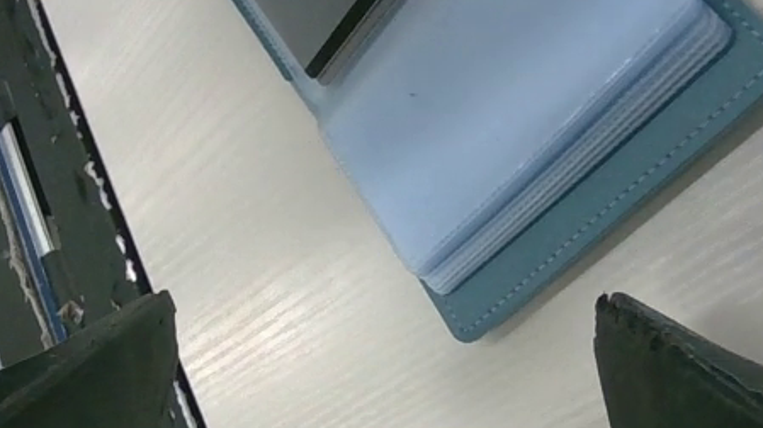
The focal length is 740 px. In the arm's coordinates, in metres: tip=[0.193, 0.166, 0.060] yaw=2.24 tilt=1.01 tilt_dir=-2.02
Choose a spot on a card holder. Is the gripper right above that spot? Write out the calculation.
Card holder: pixel (566, 60)
Spot straight below the gripper: (489, 288)
Offset right in the picture ~ 0.022 m
Offset up in the picture ~ 0.054 m
Picture right, in the arm's axes = (cos(yaw), sin(yaw)) = (cos(2.24), sin(2.24)) = (-0.620, 0.784)
Picture up, in the arm's axes = (-sin(yaw), cos(yaw)) = (-0.784, -0.620)
Move = offset right * picture right + offset up * picture up = 0.022 * (-0.620, 0.784) + 0.054 * (-0.784, -0.620) = (-0.056, -0.016) m
Target = tip + move = (0.193, 0.166) + (-0.056, -0.016) = (0.137, 0.150) m
Length of the move = sqrt((-0.056)**2 + (-0.016)**2) = 0.058 m
Lined up (within 0.02 m)? 0.058 >= 0.02, so no
